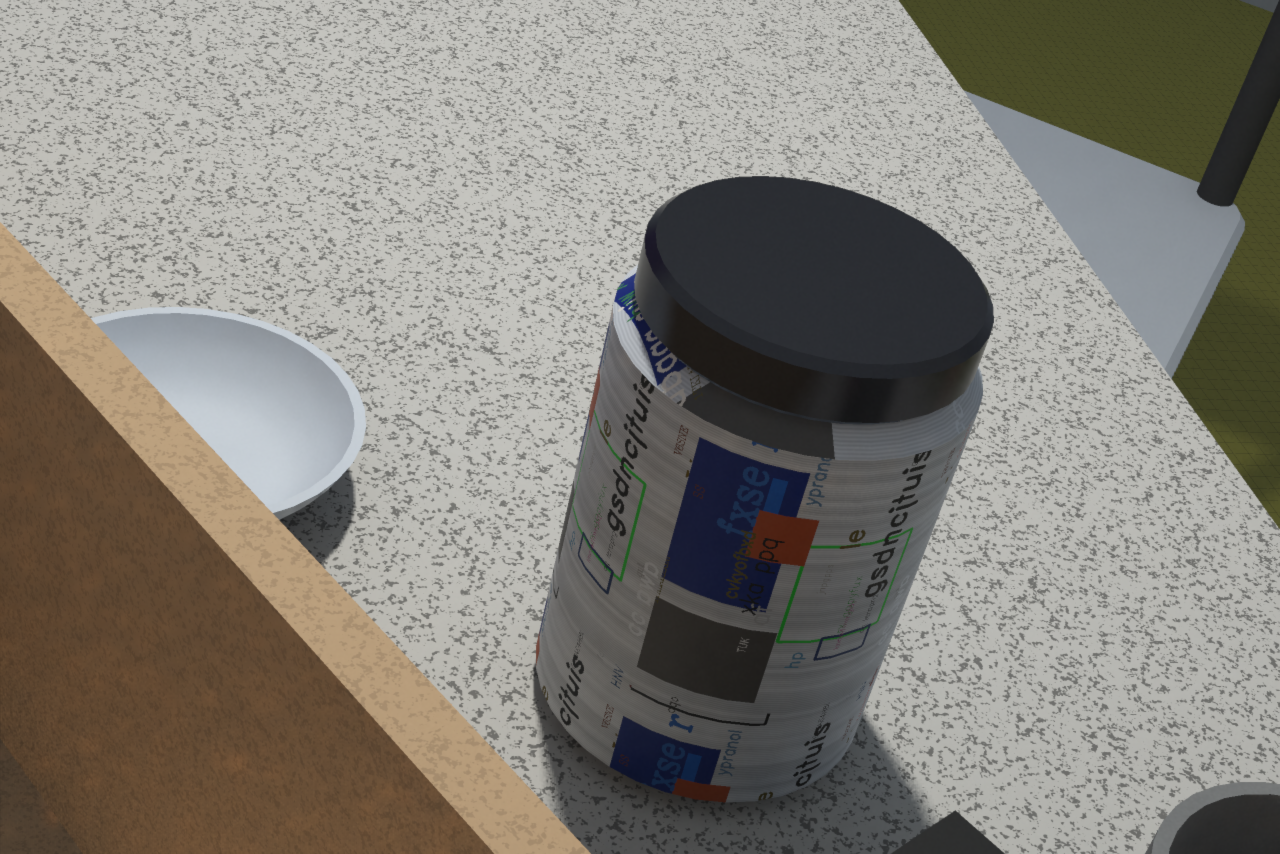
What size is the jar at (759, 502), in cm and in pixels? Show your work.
Physical span ~ 14.4 cm
Edges: (686, 796), (838, 187)
Span in pixels = sqrt((838 - 686)**2 + (796 - 187)**2) = 628 px
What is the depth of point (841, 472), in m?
0.368
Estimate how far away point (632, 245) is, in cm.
62.9
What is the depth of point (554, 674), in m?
0.434
